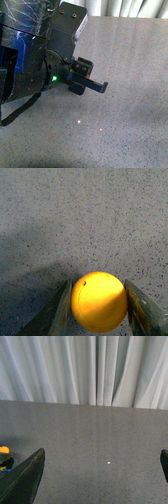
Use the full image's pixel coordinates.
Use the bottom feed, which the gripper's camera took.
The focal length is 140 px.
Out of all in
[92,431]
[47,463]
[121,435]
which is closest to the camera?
[47,463]

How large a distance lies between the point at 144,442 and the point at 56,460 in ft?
0.953

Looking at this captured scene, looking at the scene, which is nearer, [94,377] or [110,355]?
[110,355]

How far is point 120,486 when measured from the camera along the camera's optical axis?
328mm

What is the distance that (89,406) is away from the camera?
705mm

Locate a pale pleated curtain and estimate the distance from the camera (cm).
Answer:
(94, 371), 60.3 cm

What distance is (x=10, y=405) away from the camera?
756 millimetres

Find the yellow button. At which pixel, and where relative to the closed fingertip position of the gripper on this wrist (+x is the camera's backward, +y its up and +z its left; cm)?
(2, 449), offset (-25.2, -4.9, 21.4)

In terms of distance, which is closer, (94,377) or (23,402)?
(94,377)

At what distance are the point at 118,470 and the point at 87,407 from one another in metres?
0.385

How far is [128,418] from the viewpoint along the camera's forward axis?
0.586 m

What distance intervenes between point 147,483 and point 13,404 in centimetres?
72.8

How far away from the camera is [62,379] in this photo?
68.3 cm

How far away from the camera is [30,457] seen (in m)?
0.087

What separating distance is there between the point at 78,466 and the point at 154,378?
1.445 feet

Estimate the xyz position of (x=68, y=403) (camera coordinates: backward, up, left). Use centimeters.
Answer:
(-75.2, 9.1, 8.4)

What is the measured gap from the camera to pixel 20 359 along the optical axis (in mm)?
668

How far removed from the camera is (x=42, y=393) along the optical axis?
2.464ft

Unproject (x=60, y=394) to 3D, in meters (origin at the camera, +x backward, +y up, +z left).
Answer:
(-0.737, 0.136, 0.121)
